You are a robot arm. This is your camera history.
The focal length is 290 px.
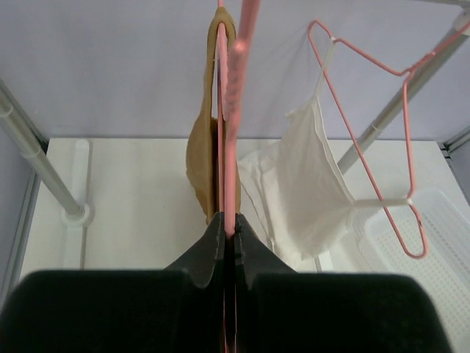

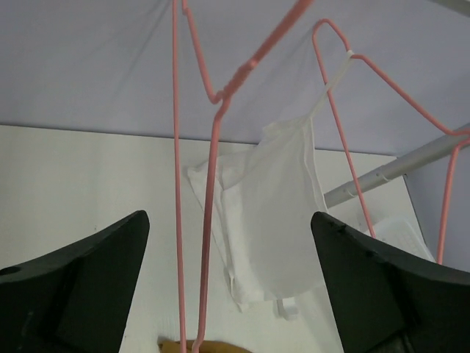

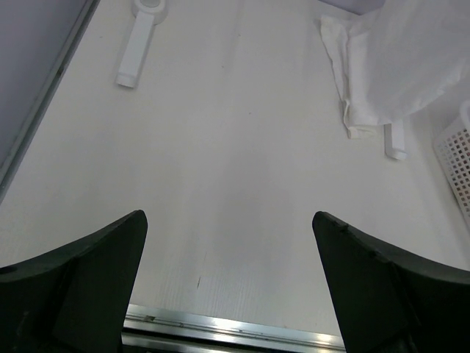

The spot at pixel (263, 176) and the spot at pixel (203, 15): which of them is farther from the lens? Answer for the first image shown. The spot at pixel (263, 176)
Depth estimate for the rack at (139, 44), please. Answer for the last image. 491 mm
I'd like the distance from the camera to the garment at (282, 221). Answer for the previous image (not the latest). 473 mm
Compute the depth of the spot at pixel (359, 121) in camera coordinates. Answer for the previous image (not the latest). 648 mm
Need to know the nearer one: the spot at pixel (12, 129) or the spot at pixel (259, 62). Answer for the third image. The spot at pixel (12, 129)
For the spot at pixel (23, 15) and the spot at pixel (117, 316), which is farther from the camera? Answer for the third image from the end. The spot at pixel (23, 15)
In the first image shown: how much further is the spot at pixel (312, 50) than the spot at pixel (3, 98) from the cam 237 mm
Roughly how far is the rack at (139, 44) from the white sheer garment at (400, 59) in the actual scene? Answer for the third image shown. 462 mm
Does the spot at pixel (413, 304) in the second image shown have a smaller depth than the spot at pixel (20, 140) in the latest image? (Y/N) Y
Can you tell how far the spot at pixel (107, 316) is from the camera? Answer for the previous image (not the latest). 101 mm
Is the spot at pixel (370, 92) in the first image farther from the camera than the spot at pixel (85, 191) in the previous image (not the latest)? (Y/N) Y
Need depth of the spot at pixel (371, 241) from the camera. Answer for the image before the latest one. 101 mm
